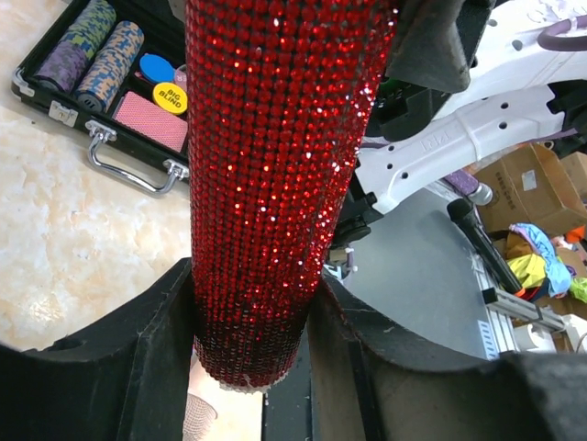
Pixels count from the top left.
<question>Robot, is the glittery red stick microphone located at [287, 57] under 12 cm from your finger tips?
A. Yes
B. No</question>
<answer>A</answer>
